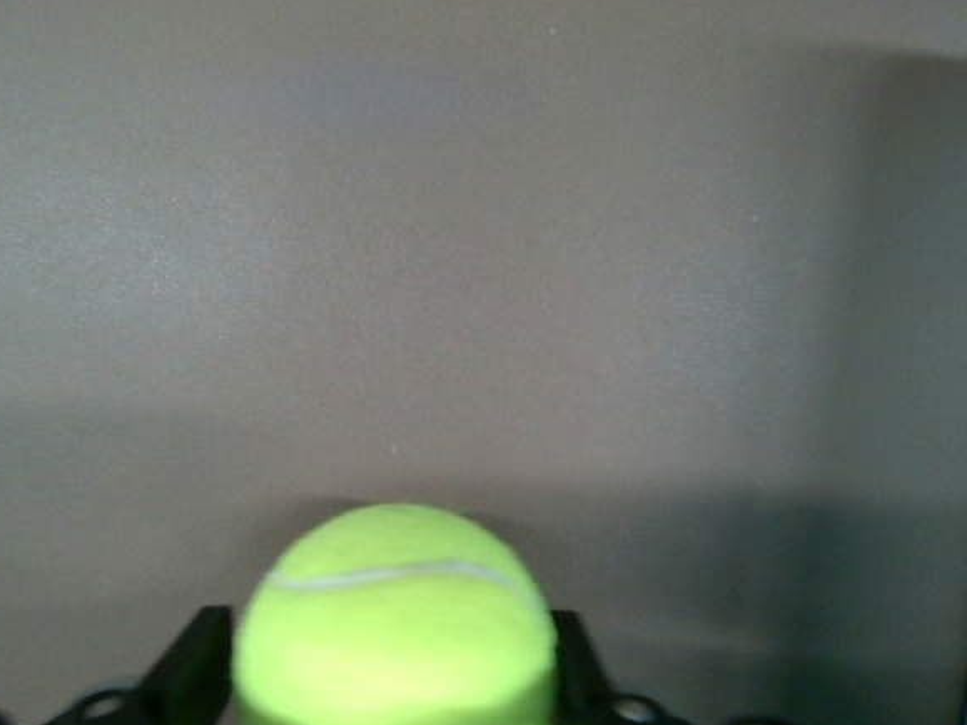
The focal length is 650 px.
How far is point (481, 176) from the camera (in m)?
0.165
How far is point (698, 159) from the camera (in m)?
0.166
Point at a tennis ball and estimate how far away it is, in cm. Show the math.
Position in the image: (393, 659)
Edge pixels: (234, 650), (553, 650)
Size in the image = 553 − 234 = 319 px
Real size ≈ 6.4 cm
Depth = focal length × real size ÷ size in the image = 650 × 6.4 ÷ 319 = 13.0 cm
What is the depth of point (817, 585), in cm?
16.9
